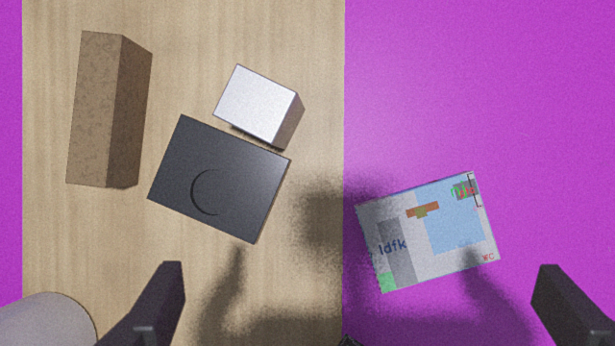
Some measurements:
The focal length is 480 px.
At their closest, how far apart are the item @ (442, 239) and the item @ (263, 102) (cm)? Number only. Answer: 5.6
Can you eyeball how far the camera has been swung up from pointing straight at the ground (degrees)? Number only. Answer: 3
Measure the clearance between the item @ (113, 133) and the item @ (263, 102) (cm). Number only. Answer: 6.2
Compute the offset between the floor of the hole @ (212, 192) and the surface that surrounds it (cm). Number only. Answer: 0.6
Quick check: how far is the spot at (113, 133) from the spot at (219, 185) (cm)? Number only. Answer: 6.9
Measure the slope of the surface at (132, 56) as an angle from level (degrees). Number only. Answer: 90
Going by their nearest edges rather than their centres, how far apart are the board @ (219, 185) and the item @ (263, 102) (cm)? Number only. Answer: 0.4
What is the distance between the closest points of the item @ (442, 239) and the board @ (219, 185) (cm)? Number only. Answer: 4.8
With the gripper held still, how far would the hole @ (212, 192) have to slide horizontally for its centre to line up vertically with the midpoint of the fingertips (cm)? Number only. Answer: 8.3
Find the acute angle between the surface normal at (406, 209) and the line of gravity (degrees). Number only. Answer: 0
